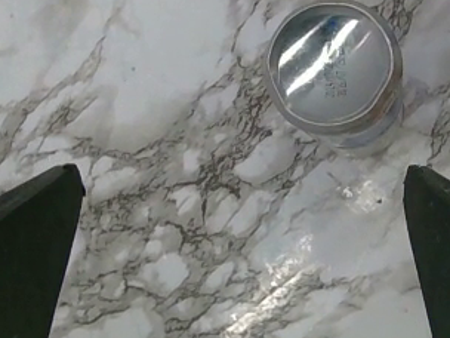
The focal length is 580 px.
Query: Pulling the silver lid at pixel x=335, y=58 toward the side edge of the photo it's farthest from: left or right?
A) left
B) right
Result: A) left
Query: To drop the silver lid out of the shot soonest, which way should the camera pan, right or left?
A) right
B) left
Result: B) left
